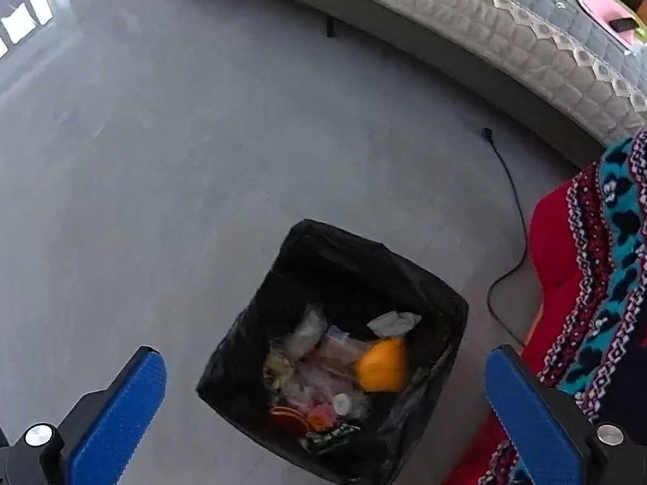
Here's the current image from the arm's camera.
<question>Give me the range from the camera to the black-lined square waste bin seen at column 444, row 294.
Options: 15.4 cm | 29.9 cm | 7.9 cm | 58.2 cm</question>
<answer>58.2 cm</answer>
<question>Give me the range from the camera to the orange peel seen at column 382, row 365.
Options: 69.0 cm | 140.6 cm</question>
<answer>69.0 cm</answer>
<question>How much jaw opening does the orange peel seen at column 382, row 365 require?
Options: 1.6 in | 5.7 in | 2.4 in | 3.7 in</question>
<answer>3.7 in</answer>
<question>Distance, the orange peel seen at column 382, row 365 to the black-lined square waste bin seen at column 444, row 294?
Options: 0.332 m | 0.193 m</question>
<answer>0.193 m</answer>
